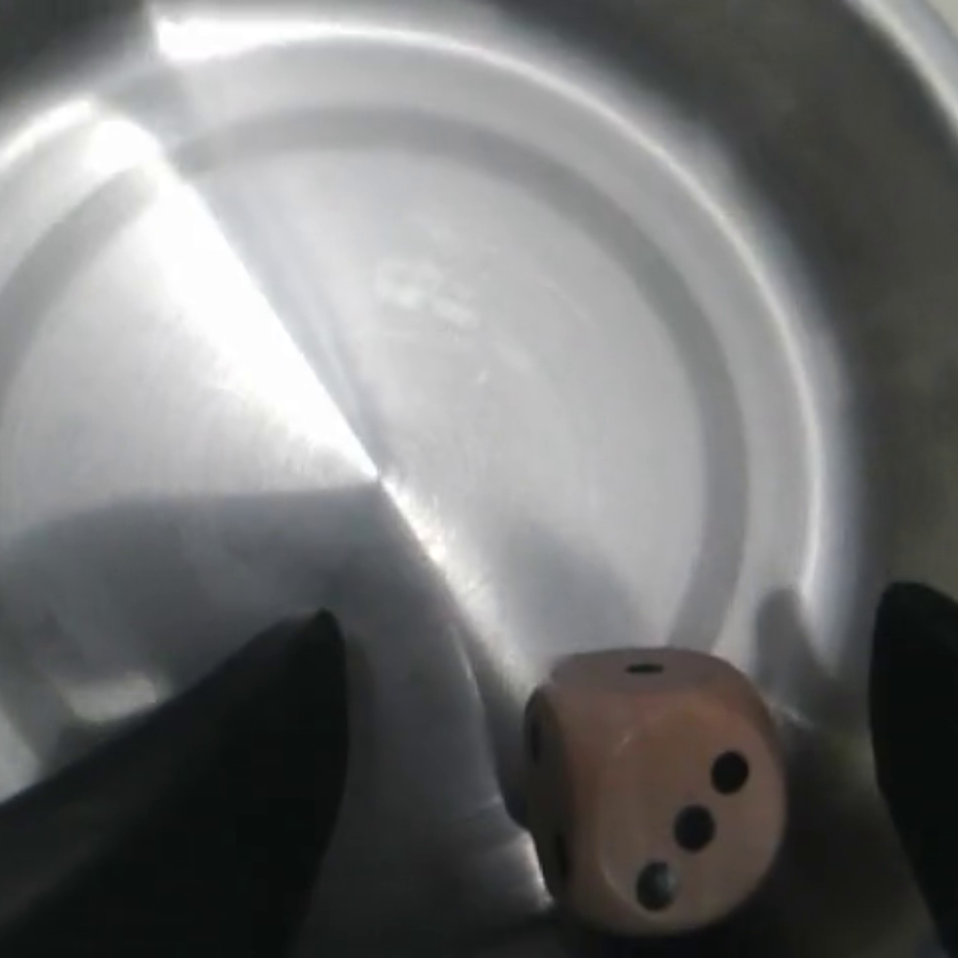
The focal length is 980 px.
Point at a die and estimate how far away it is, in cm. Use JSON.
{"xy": [657, 797], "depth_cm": 12.0}
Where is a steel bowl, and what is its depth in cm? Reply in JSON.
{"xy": [519, 334], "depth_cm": 15.5}
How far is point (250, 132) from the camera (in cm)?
14.6
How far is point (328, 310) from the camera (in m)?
0.148
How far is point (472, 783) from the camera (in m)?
0.145
